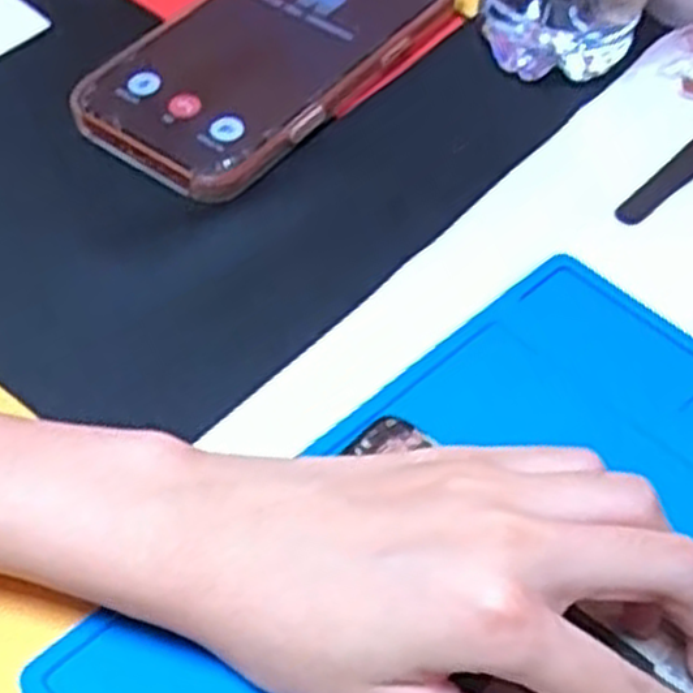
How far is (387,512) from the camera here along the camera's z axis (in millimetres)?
248

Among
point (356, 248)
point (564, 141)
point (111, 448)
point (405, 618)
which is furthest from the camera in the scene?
point (564, 141)

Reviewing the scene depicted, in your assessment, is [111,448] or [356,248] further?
[356,248]

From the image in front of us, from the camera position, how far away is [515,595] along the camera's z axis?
22.8 cm

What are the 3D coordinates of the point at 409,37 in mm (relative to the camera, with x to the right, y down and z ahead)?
(25, -125, 439)

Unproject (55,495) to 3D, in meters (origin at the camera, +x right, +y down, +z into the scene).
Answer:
(-0.072, 0.037, 0.252)

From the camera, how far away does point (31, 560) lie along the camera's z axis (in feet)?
0.827

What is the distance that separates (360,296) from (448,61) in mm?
139

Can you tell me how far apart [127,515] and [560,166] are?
0.236 metres

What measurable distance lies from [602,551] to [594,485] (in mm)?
20

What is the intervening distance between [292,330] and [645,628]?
0.143 metres

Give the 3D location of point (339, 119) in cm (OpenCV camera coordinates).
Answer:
(-0.3, -8.8, 41.7)

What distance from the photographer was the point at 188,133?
1.297 ft

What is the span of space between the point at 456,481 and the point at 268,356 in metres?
0.102

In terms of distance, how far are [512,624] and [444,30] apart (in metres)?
0.296

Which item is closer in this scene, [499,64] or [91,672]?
[91,672]

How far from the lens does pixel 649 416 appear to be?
1.094ft

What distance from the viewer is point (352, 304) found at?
355 millimetres

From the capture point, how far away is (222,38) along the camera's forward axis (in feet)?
1.416

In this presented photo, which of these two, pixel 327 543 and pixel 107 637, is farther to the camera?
pixel 107 637

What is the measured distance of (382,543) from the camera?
0.792 feet

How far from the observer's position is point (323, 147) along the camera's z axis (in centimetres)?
40.3

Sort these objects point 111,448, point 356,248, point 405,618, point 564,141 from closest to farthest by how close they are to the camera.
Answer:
1. point 405,618
2. point 111,448
3. point 356,248
4. point 564,141
